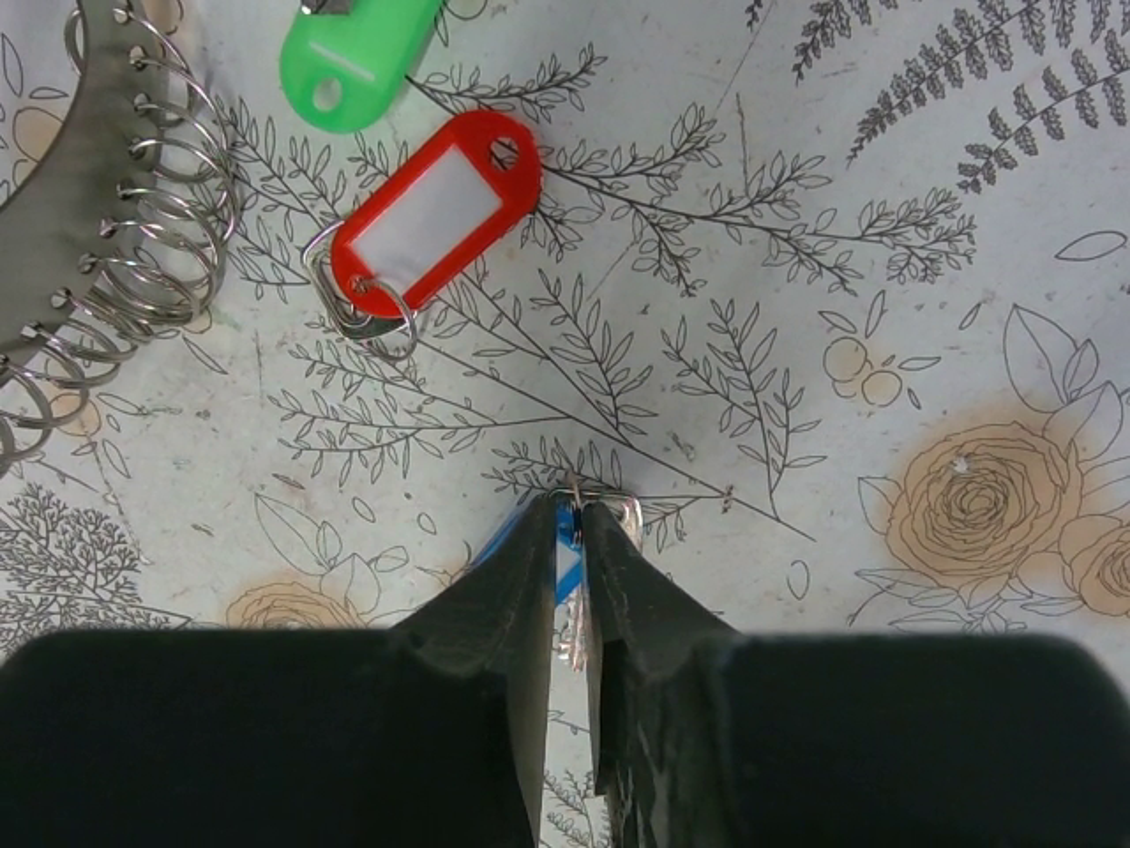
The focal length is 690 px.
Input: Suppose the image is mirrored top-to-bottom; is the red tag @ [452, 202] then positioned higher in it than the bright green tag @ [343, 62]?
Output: yes
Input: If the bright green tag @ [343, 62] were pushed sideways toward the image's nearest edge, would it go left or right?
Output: left
